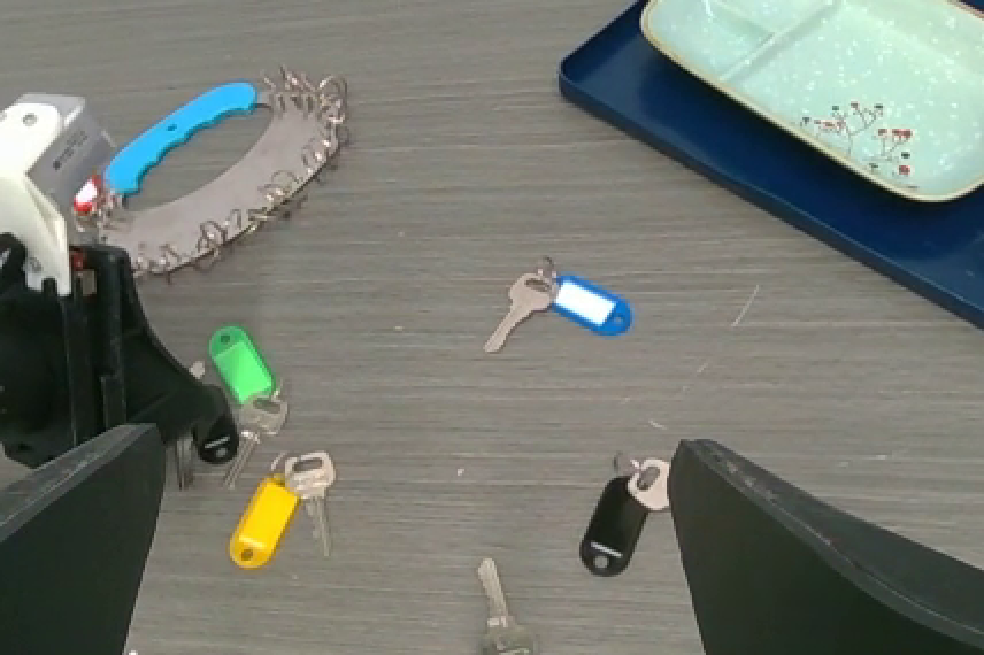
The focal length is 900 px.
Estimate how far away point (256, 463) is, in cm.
45.1
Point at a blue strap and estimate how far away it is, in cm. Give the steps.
Pixel: (182, 139)
Endpoints: (106, 186), (250, 83)
Apparent span = sqrt((250 - 106)**2 + (186 - 83)**2) = 177 px
True span ~ 11.6 cm
Distance = focal length * true span / apparent span = 900 * 11.6 / 177 = 59.0 cm
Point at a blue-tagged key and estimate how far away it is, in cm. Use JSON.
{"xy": [573, 304], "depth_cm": 46.4}
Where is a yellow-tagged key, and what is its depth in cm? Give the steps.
Pixel: (263, 518)
Endpoints: (241, 566), (285, 484)
Apparent span = sqrt((285 - 241)**2 + (566 - 484)**2) = 93 px
True span ~ 4.3 cm
Distance = focal length * true span / apparent span = 900 * 4.3 / 93 = 41.6 cm
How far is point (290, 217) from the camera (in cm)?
53.4
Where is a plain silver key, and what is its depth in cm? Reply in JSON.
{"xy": [504, 637], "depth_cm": 38.2}
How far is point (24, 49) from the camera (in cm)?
67.3
